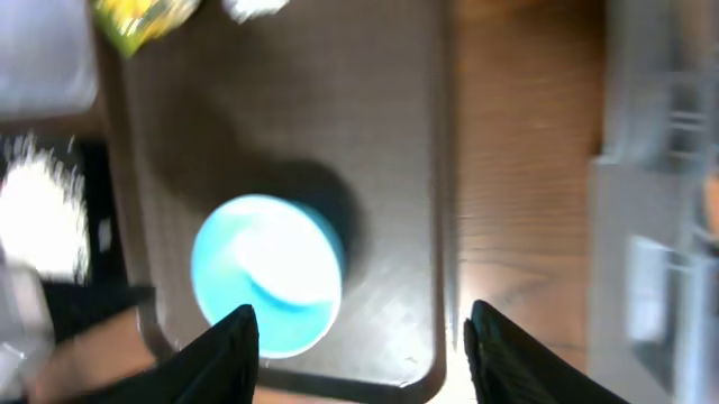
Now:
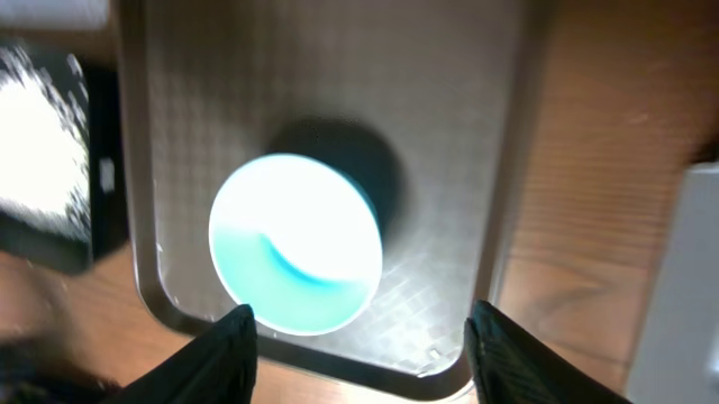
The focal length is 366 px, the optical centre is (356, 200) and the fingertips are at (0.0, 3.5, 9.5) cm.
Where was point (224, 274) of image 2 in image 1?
[207, 307]
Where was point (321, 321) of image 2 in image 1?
[299, 341]
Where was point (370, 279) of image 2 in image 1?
[332, 298]
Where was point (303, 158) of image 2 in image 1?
[264, 198]
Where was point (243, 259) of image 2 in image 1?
[224, 292]
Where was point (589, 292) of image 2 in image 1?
[536, 284]
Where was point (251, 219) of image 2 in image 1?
[229, 256]
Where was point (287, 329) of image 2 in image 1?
[273, 353]
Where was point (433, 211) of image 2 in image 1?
[386, 228]
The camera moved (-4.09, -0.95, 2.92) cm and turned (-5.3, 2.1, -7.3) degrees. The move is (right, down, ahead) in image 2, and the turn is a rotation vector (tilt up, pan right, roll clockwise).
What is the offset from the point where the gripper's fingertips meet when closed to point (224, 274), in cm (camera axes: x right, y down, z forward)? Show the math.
Match in image 1: (207, 307)
Lens distortion: small
With the camera's turn undone = (207, 307) rotated by (5.3, -2.1, 7.3) degrees = (184, 252)
Shift in x = 184 - 224 = -40 px
Pixels from centre = 184 - 356 = -172 px
Depth = (focal length · move right - pixels from centre · move ahead) / shift = (366 · (-4.09) - (-172) · 2.92) / (-40) = (-1496.94 - (-502.24)) / (-40) = -994.7 / (-40) = 24.9 cm
Right of the camera = (x - centre x) · depth / focal length = (224 - 356) · 24.9 / 366 = -9.0 cm
Down from the camera = (y - centre y) · depth / focal length = (274 - 200) · 24.9 / 366 = 5.0 cm
From the fingertips = (right, down, depth) - fingertips = (-9.0, 5.0, 24.9) - (0.0, 3.5, 9.5) = (-9.0, 1.5, 15.4) cm
Between the fingers? no
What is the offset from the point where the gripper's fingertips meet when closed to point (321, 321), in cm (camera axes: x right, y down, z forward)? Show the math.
Match in image 1: (299, 341)
Lens distortion: small
With the camera's turn undone = (299, 341) rotated by (5.3, -2.1, 7.3) degrees = (272, 295)
Shift in x = 272 - 321 = -49 px
Pixels from centre = 272 - 356 = -84 px
Depth = (focal length · move right - pixels from centre · move ahead) / shift = (366 · (-4.09) - (-84) · 2.92) / (-49) = (-1496.94 - (-245.28)) / (-49) = -1251.66 / (-49) = 25.5 cm
Right of the camera = (x - centre x) · depth / focal length = (321 - 356) · 25.5 / 366 = -2.4 cm
Down from the camera = (y - centre y) · depth / focal length = (321 - 200) · 25.5 / 366 = 8.4 cm
From the fingertips = (right, down, depth) - fingertips = (-2.4, 8.4, 25.5) - (0.0, 3.5, 9.5) = (-2.4, 4.9, 16.0) cm
Between the fingers? no
